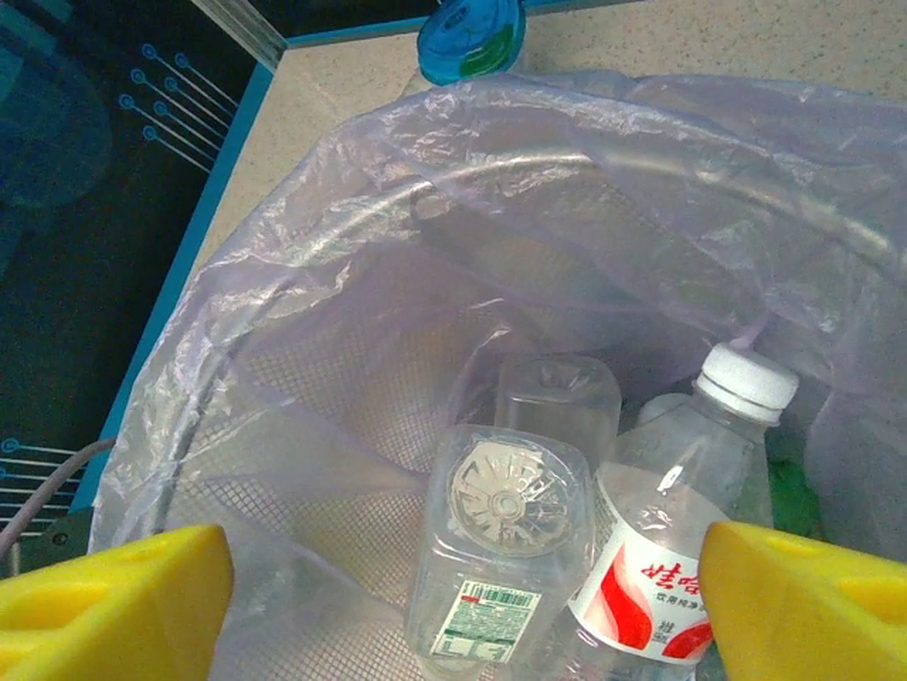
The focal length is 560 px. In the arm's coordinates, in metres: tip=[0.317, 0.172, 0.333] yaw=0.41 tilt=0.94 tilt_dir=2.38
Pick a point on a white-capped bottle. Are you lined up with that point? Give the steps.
White-capped bottle: at (680, 546)
Spot straight below the gripper: (636, 558)
Error right in the picture ≈ 0.016 m
Error up in the picture ≈ 0.004 m
Picture right, in the arm's axes = (cos(yaw), sin(yaw)) = (cos(0.41), sin(0.41)) = (0.917, 0.399)
Picture up, in the arm's axes = (-sin(yaw), cos(yaw)) = (-0.399, 0.917)
Move = error right × picture right + error up × picture up = 0.016 × (0.917, 0.399) + 0.004 × (-0.399, 0.917) = (0.013, 0.010) m
New position = tip + move = (0.317, 0.172) + (0.013, 0.010) = (0.330, 0.182) m
Distance to move = √(0.013² + 0.010²) = 0.016 m
Lined up (within 0.02 m)? 0.016 < 0.02, so yes
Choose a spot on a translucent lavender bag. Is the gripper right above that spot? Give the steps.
Translucent lavender bag: at (284, 284)
Spot straight below the gripper: (636, 558)
Error right in the picture ≈ -0.092 m
Error up in the picture ≈ 0.092 m
Picture right, in the arm's axes = (cos(yaw), sin(yaw)) = (cos(0.41), sin(0.41)) = (0.917, 0.399)
Picture up, in the arm's axes = (-sin(yaw), cos(yaw)) = (-0.399, 0.917)
Move = error right × picture right + error up × picture up = -0.092 × (0.917, 0.399) + 0.092 × (-0.399, 0.917) = (-0.121, 0.048) m
New position = tip + move = (0.317, 0.172) + (-0.121, 0.048) = (0.196, 0.220) m
Distance to move = √((-0.121)² + 0.048²) = 0.130 m
Lined up (within 0.02 m)? 0.130 ≥ 0.02, so no
